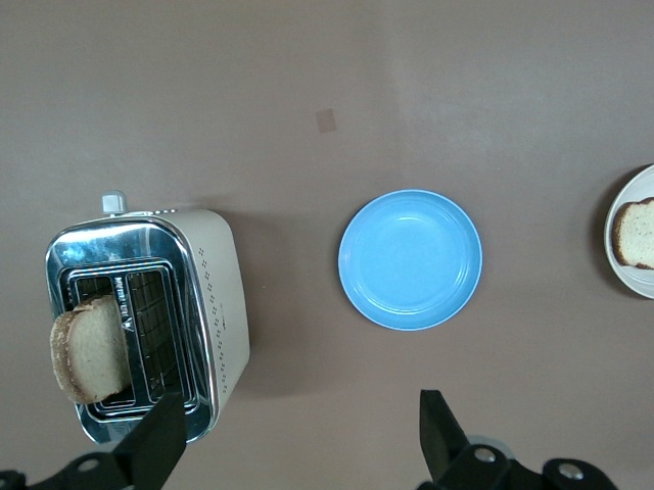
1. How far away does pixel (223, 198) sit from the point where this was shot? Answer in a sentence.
Relative to the camera, pixel (223, 198) sits at a depth of 22.1 in.
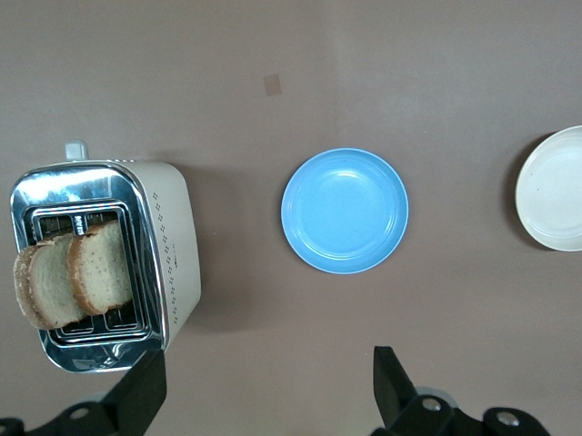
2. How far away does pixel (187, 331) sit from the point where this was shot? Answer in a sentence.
Relative to the camera, pixel (187, 331) sits at a depth of 23.7 in.
